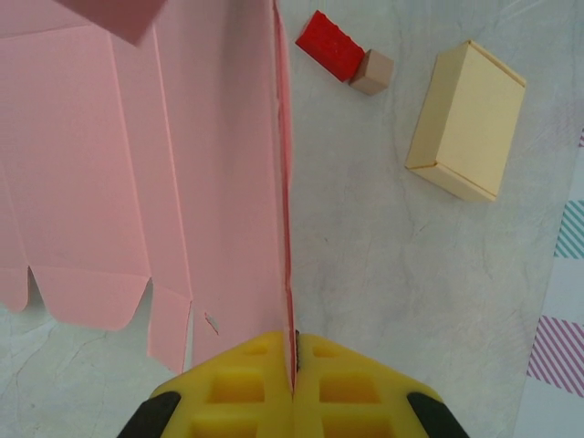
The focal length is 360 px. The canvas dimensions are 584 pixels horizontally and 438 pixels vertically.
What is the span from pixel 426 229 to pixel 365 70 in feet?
0.639

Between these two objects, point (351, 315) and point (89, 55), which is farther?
point (351, 315)

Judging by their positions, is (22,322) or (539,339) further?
(539,339)

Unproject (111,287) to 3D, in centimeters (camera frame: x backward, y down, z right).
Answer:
(-23.7, 4.5, -11.7)

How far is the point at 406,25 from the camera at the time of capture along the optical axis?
1.338 ft

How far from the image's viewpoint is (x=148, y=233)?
8.39 inches

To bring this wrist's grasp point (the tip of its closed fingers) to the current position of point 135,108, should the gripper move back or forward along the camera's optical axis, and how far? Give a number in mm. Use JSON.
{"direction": "forward", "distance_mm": 92}

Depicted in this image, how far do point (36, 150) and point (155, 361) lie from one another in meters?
0.190

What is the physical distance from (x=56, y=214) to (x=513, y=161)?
20.81 inches

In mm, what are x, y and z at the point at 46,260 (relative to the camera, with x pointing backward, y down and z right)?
(-239, 27, -162)

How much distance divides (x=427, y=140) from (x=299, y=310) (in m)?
0.231

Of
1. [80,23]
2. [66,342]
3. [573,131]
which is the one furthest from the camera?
[573,131]

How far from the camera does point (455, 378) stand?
446mm

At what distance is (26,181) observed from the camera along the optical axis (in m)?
0.223

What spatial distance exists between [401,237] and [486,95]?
7.38 inches

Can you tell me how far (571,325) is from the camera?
1.558ft

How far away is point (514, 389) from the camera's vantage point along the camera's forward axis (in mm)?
491

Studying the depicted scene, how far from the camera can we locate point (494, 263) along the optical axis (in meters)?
0.471

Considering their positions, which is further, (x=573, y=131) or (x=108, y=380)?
(x=573, y=131)

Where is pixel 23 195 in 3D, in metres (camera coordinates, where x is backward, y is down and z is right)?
(-0.228, -0.016, -0.170)

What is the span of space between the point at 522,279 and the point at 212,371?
21.54 inches

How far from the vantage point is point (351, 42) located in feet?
1.159

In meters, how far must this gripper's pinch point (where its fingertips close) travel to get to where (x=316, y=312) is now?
0.281

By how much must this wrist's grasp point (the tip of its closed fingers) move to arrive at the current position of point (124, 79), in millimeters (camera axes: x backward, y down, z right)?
(-90, -107, -85)

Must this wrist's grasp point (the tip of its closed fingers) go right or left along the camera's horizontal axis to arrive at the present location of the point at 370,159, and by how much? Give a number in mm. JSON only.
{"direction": "right", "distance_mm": 88}

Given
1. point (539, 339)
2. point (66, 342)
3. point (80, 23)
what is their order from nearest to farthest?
point (80, 23) < point (66, 342) < point (539, 339)

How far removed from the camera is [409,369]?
415 mm
